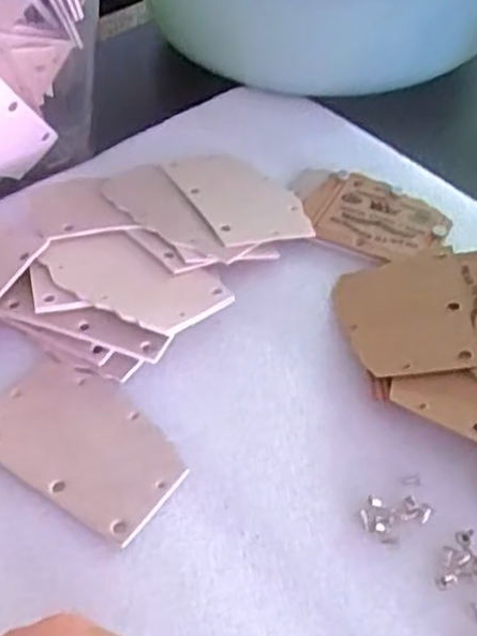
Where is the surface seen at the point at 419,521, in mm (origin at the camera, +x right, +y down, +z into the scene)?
(66, 75, 278)

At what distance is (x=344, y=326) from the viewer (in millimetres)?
340

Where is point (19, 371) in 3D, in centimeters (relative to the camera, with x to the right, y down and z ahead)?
(-9.6, 2.4, 32.5)

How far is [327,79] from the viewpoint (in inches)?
17.69

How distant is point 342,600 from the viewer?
26.0 centimetres

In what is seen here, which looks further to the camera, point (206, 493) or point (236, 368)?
point (236, 368)

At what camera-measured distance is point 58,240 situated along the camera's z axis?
35.0 cm

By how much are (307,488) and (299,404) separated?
0.129ft

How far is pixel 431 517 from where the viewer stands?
279mm

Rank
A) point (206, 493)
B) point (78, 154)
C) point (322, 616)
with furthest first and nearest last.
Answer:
point (78, 154), point (206, 493), point (322, 616)

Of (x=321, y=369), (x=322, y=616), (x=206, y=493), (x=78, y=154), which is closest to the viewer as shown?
(x=322, y=616)

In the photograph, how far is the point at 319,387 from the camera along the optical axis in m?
0.320

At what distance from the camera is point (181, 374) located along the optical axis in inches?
12.79

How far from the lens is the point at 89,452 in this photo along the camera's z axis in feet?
0.968

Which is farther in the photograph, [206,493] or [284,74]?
[284,74]

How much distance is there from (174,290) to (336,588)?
14.3 cm

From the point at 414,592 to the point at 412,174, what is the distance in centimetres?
23.8

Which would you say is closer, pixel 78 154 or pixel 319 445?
pixel 319 445

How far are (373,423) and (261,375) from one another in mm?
51

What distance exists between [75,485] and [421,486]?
5.21 inches

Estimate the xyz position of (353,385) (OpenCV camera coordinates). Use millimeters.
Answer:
(48, 29, 320)

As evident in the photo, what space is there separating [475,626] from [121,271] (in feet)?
0.667

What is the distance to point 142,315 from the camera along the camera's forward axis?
321 millimetres
